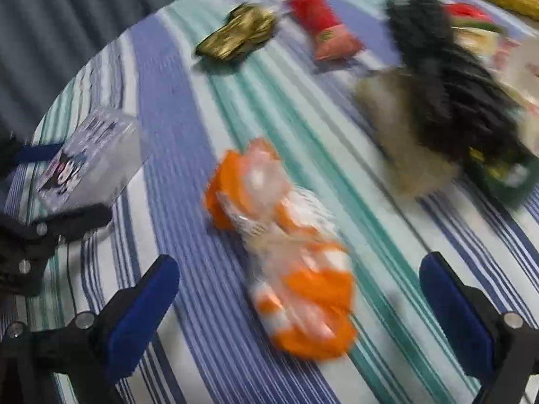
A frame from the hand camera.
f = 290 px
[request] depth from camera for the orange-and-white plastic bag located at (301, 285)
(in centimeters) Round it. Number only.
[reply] 11
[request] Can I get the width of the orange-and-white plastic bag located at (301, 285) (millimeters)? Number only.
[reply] 40
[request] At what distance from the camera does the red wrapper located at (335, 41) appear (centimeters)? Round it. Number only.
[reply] 21
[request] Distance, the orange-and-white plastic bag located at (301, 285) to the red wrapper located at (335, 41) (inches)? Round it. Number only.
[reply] 7
